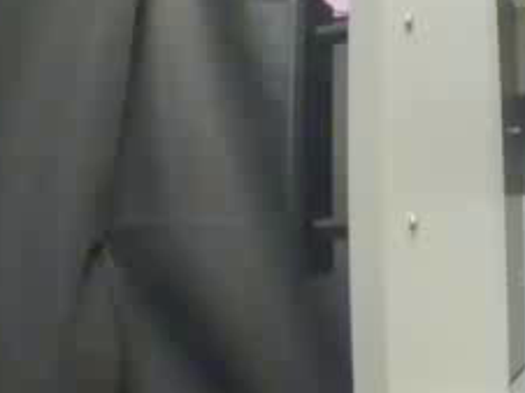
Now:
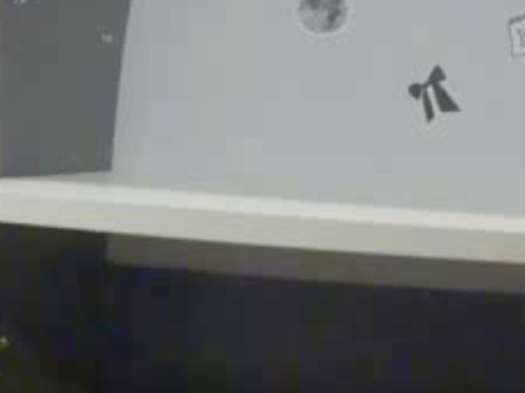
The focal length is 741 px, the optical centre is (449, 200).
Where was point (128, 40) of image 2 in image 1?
out of view
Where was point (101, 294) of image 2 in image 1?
out of view
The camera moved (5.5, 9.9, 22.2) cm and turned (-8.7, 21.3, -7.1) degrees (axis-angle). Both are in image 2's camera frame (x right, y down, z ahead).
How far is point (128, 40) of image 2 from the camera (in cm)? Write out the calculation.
Same point in image 1: out of view, so can't triangulate
Depth by eye ≈ 56.0 cm
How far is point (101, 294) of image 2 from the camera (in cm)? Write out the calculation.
Same point in image 1: out of view, so can't triangulate
Depth by eye ≈ 52.9 cm
